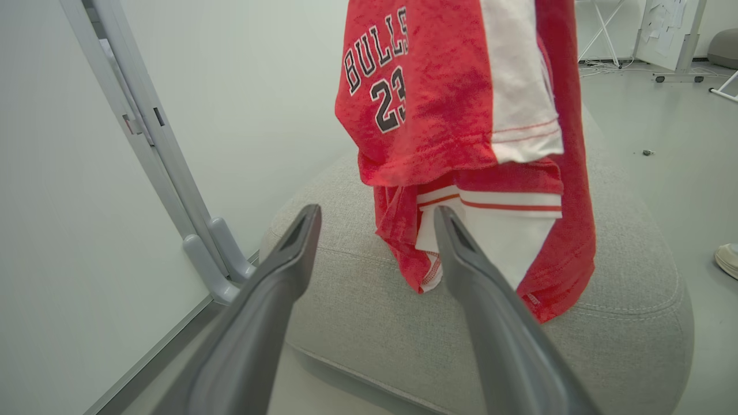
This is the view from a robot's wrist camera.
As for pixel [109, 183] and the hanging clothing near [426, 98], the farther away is pixel [109, 183].
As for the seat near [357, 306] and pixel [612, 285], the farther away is the seat near [357, 306].
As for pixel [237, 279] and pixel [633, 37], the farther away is pixel [633, 37].
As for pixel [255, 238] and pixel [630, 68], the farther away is pixel [630, 68].
